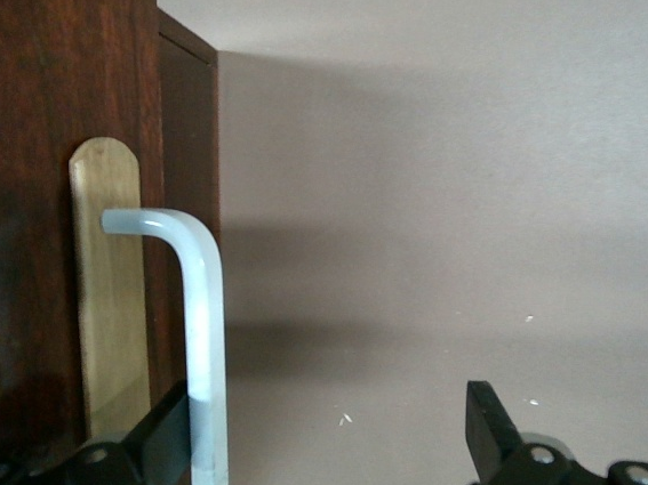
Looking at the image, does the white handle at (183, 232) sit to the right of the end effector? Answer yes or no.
no
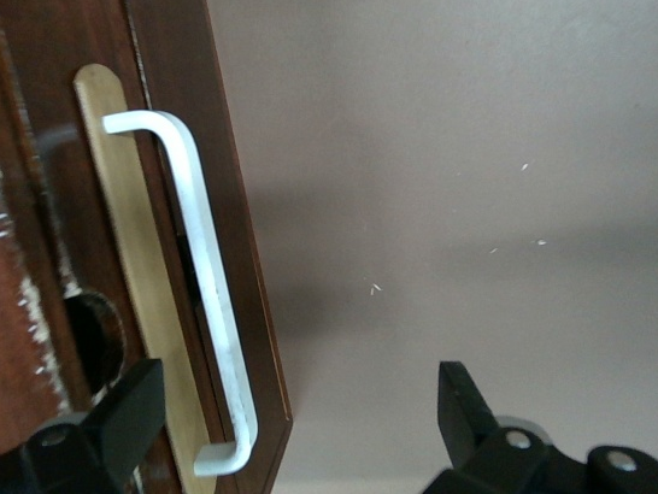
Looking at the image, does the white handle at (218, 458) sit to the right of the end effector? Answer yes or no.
no
